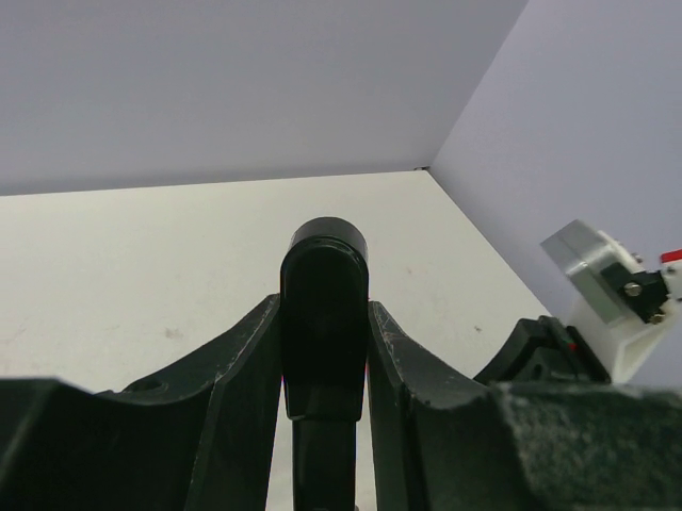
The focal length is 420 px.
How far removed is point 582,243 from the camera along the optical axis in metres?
0.194

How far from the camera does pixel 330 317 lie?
123 mm

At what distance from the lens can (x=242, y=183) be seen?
707 millimetres

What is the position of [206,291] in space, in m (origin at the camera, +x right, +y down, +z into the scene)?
(-0.172, 0.040, 0.542)

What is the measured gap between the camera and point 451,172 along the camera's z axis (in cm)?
92.8

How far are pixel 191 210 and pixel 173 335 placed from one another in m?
0.218

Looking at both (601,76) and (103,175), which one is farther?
(601,76)

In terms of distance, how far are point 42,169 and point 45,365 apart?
274mm

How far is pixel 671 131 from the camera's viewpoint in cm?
59.5

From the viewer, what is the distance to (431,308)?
2.160 feet

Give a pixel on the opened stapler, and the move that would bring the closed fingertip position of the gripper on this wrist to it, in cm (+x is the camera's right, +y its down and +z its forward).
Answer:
(325, 256), offset (0.1, -1.8, -2.8)

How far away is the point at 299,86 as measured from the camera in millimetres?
636

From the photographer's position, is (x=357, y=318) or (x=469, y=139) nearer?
(x=357, y=318)

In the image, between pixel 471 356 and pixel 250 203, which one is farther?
pixel 250 203

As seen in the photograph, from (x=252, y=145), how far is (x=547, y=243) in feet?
1.833

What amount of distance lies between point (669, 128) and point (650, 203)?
0.360 ft

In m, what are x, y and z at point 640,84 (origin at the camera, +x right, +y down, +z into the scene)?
(0.450, -0.262, 0.617)

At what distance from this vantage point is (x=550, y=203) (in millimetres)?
757
